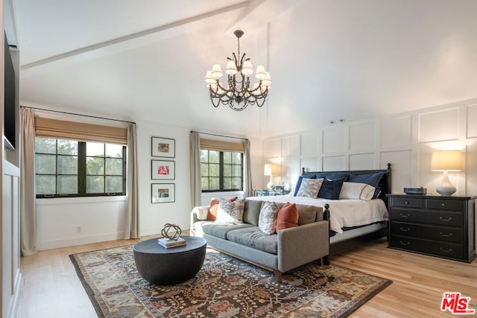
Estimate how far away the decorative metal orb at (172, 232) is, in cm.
309.3
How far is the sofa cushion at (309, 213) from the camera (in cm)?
343.9
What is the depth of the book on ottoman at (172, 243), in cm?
296.8
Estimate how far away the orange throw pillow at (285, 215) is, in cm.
326.8
